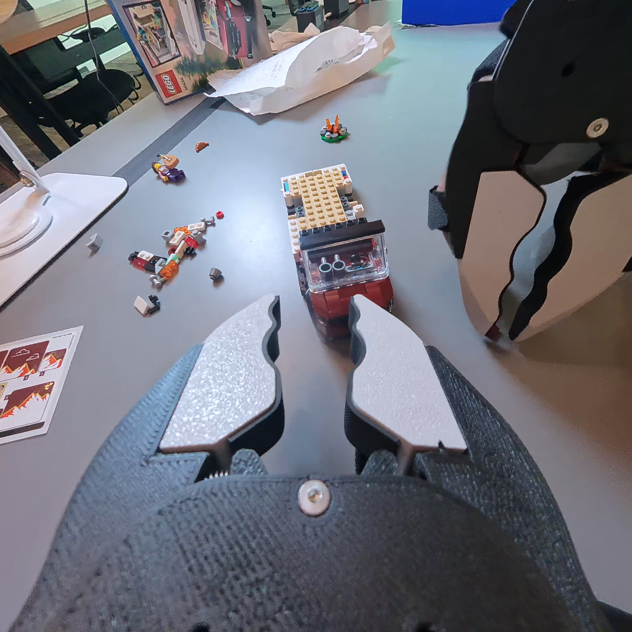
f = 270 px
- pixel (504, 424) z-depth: 2.7 inches
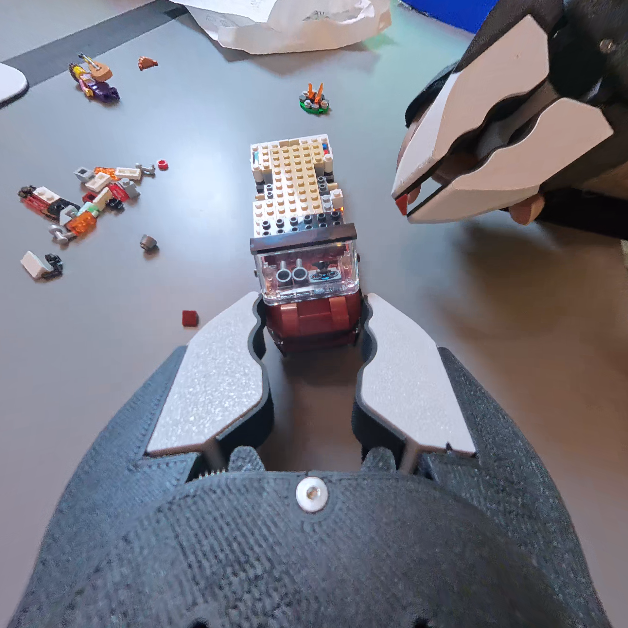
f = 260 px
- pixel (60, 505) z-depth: 2.0 inches
